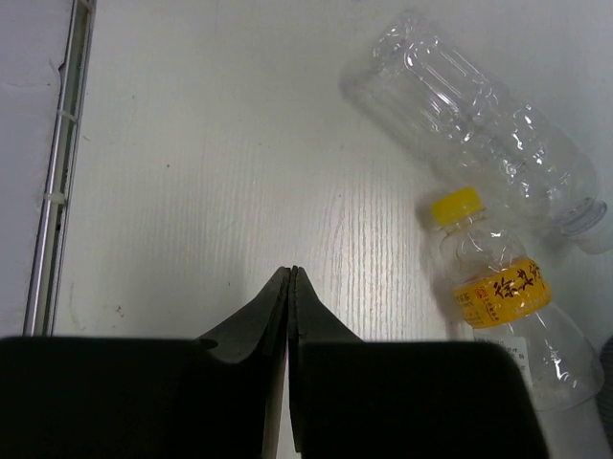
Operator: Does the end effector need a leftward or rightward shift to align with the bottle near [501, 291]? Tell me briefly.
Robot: Pretty sure it's right.
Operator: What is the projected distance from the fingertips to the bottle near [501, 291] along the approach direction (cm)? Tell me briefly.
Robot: It's 3.7 cm.
